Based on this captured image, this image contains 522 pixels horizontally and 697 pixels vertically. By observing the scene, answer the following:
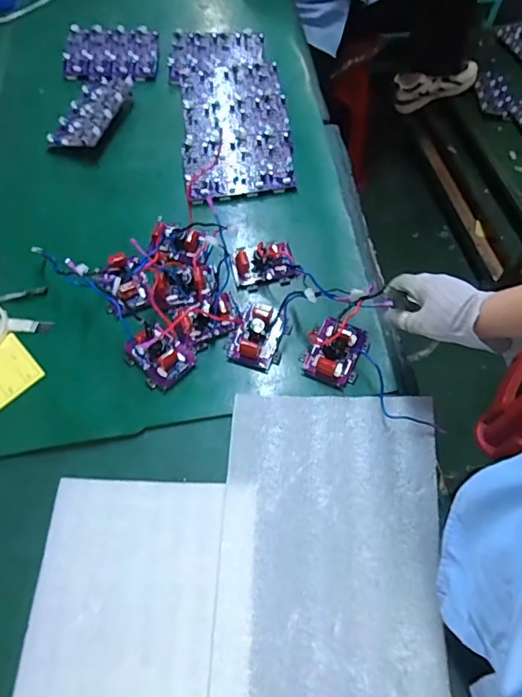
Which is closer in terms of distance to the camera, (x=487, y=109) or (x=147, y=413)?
(x=147, y=413)

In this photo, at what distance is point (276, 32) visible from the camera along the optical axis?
3.350 feet

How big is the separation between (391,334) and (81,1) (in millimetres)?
1188

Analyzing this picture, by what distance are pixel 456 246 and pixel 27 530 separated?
1555 millimetres

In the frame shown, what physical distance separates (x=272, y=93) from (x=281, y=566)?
32.44 inches

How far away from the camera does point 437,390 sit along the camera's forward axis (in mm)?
1442

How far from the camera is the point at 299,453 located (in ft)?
2.113

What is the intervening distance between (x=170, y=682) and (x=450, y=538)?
0.346 m

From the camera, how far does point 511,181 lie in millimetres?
1385

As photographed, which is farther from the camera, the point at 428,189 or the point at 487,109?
the point at 428,189

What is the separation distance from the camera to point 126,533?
2.000ft

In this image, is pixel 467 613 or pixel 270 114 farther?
pixel 270 114

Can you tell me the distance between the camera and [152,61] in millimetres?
1020

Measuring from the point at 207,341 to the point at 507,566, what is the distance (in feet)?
1.553

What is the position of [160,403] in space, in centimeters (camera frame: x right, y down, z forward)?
(-14.1, 7.7, 69.0)

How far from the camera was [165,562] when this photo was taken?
23.36 inches

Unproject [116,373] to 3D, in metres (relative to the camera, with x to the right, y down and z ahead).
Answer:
(-0.212, 0.036, 0.720)

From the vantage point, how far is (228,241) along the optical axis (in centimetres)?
82.4

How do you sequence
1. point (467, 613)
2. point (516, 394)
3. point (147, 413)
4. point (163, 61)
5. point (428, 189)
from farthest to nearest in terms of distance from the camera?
point (428, 189) > point (516, 394) > point (163, 61) > point (147, 413) > point (467, 613)

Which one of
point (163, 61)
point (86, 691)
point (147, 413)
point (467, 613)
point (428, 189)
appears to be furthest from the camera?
point (428, 189)

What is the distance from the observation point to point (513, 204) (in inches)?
53.81

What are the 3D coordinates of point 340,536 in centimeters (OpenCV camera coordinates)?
(9.7, 23.1, 60.1)

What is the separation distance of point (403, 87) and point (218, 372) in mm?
1316
